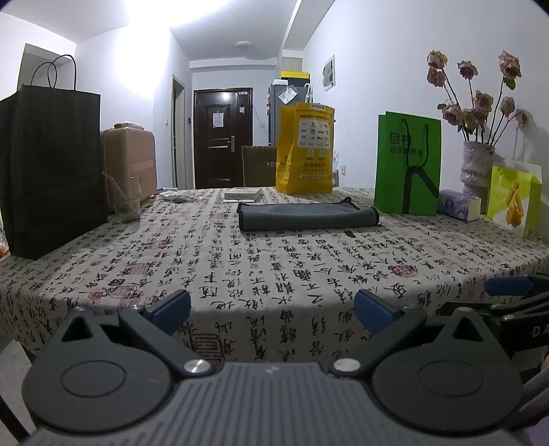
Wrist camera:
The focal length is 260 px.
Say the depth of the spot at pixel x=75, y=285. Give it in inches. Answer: About 10.4 inches.
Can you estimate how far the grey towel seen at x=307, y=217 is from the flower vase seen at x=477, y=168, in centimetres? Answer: About 63.6 centimetres.
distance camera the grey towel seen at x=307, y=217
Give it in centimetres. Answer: About 49.5 centimetres.
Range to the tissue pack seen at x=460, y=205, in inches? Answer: About 22.3 inches.
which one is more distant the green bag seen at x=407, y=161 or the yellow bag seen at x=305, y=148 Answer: The yellow bag.
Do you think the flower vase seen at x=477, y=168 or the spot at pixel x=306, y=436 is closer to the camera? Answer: The spot at pixel x=306, y=436.
